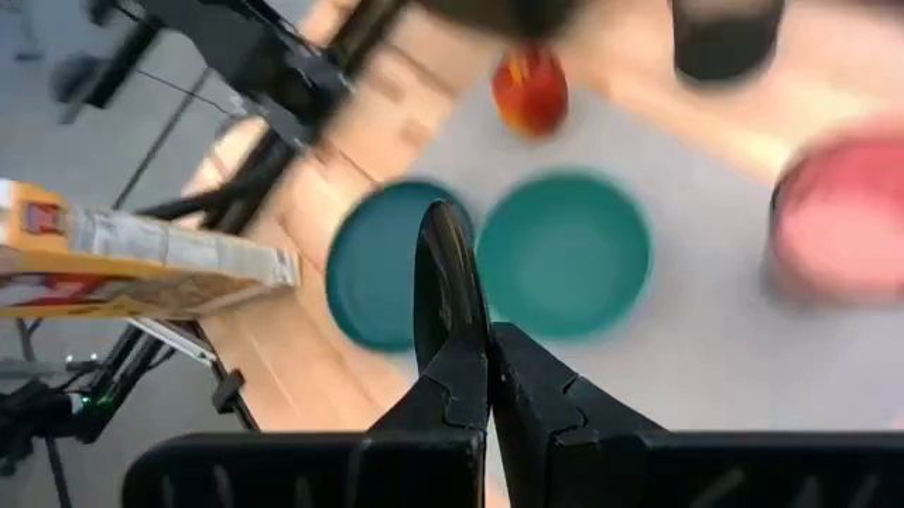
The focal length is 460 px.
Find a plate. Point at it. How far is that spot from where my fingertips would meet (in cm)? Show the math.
Where the fingertips would meet: at (493, 334), depth ≈ 10.9 cm
Plate: at (370, 268), depth ≈ 54.0 cm
Ahead = object depth - fingertip depth = 54.0 - 10.9 = 43.1 cm
Right of the fingertips ≈ -10.2 cm
Down from the fingertips ≈ -0.4 cm
Distance = √(ahead² + right² + down²) = √(43.1² + (-10.2)² + (-0.4)²) = 44.3 cm
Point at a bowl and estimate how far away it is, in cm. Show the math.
Location: (561, 254)
Edges: (565, 171), (565, 337)
Size in pixels = 337 - 171 = 166 px
True size ≈ 14.4 cm
Distance = focal length × true size / size in pixels = 460 × 14.4 / 166 = 39.9 cm
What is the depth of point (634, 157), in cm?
44.0
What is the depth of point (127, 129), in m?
2.662
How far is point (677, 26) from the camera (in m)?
0.396
